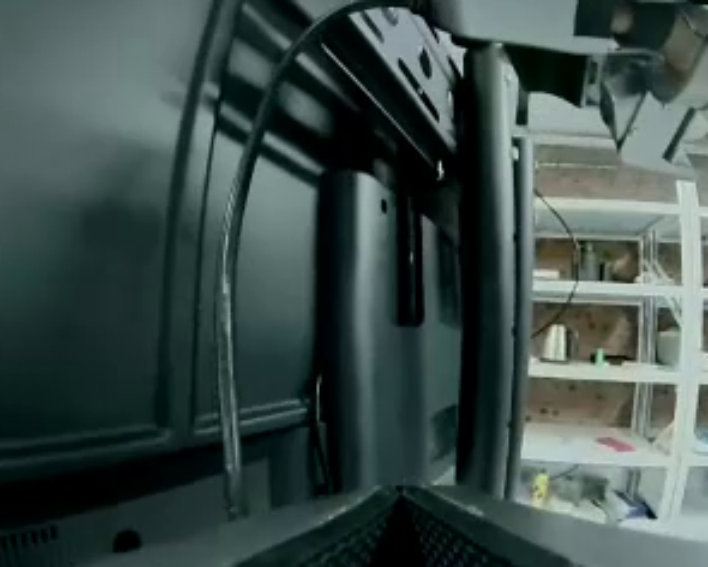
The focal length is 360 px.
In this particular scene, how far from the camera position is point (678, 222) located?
4.987 feet

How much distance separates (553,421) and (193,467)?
251.4 centimetres

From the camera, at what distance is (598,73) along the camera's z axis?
6.30 inches

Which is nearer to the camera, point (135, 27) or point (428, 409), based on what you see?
point (135, 27)

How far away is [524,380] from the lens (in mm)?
501

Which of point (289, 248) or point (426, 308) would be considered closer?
point (289, 248)

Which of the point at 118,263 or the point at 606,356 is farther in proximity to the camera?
the point at 606,356

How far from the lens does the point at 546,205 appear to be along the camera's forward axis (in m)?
1.70

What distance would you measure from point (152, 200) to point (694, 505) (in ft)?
9.49

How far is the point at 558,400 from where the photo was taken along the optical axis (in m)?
2.11

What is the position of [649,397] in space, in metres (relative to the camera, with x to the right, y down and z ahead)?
(1.868, 0.710, 1.807)

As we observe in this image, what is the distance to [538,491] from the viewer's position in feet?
5.58

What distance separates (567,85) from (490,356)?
234 millimetres

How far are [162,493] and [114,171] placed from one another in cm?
15.5

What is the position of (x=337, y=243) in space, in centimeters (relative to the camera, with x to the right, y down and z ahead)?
(-1.4, -3.3, 30.1)

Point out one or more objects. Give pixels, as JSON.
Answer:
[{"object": "thin black cable", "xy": [229, 284]}]

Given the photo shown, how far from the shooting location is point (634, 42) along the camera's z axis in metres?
0.12

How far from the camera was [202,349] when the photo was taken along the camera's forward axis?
20.2 centimetres
